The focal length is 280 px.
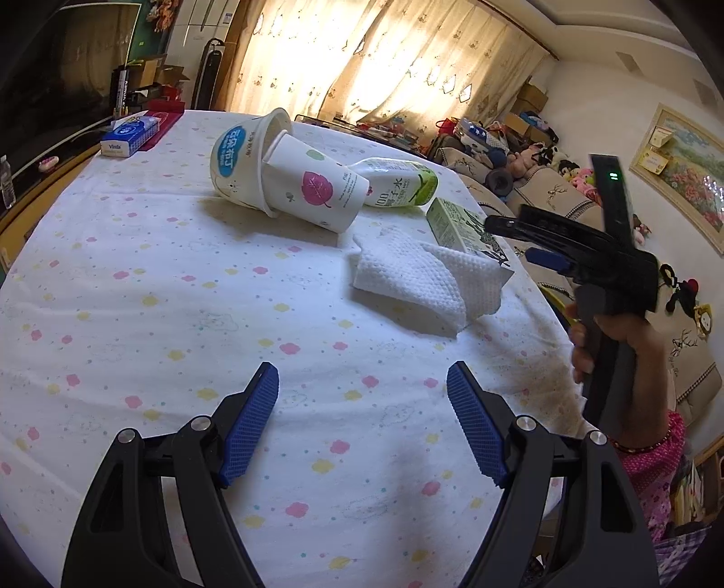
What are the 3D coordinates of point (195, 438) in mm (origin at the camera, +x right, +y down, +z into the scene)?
(-48, 41, 64)

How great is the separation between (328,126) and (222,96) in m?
1.11

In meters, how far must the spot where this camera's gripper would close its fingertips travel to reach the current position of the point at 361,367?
0.03

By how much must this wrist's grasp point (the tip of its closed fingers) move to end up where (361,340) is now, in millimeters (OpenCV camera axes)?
(2, -9, 41)

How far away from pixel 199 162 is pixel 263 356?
0.815 feet

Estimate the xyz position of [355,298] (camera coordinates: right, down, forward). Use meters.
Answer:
(-0.002, 0.000, 0.195)

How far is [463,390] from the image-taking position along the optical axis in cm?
10.2

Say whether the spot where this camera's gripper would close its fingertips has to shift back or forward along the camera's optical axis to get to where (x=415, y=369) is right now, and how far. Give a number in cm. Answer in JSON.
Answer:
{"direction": "forward", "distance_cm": 4.1}

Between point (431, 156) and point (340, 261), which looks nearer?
point (340, 261)

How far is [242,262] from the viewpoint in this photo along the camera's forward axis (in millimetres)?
177

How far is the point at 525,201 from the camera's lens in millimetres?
1815

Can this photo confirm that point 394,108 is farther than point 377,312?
Yes

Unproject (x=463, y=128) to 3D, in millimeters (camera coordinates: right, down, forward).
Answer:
(930, -1517, 2016)

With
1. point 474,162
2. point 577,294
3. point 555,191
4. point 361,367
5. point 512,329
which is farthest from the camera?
point 474,162

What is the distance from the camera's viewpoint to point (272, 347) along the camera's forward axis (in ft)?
0.47

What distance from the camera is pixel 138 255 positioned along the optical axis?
14.4 centimetres

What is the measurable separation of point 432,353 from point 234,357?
5.04 inches

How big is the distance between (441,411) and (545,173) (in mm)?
2431

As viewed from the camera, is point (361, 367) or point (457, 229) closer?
point (361, 367)

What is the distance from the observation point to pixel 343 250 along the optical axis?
0.23 metres

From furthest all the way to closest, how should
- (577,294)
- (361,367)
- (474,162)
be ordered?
(474,162)
(577,294)
(361,367)

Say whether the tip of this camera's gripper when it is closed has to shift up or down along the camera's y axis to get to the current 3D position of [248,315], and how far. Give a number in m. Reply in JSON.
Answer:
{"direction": "up", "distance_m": 0.025}

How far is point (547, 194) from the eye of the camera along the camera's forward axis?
1656mm

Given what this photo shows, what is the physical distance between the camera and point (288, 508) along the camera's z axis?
0.302 ft

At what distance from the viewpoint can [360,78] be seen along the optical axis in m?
2.08

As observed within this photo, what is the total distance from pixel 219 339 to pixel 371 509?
0.12 m

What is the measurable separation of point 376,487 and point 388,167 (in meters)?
0.29
